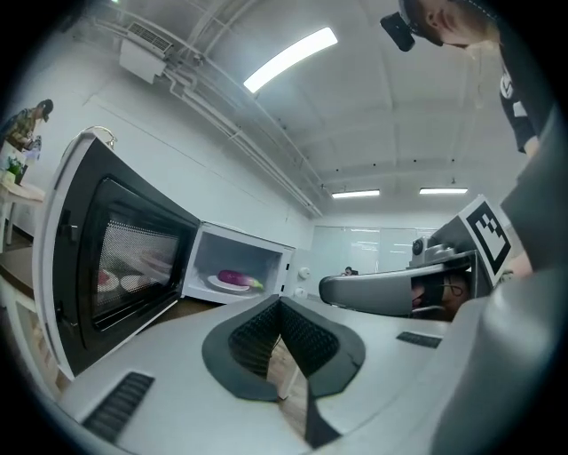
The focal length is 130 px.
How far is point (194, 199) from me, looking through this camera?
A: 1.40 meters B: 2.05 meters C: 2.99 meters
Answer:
B
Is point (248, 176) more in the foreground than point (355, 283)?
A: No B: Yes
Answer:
A
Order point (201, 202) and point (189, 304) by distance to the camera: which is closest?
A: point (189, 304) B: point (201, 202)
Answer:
A
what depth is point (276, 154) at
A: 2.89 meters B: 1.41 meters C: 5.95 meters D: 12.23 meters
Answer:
A
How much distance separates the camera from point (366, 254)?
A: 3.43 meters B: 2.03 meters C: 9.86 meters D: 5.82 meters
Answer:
A
